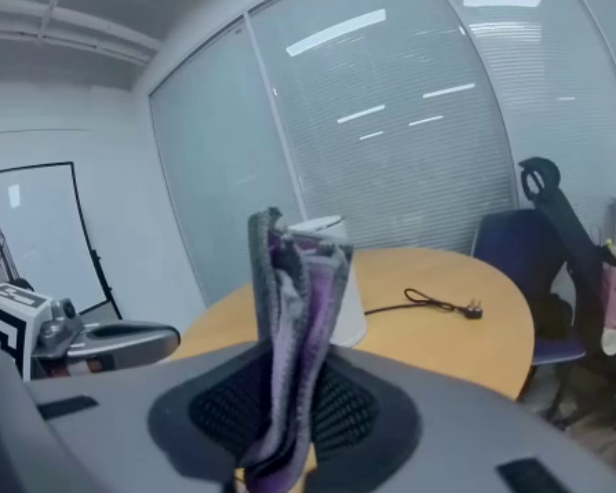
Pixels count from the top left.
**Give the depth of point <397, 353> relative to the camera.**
Somewhere near 1.2 feet.

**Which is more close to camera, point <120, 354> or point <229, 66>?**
Point <120, 354>, I think.

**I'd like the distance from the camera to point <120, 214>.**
About 4.0 feet.

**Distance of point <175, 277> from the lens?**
The depth is 4.9 feet.

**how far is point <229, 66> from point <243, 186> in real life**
~2.7 feet

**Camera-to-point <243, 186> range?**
4.0 feet.

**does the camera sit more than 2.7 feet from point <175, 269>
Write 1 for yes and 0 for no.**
1

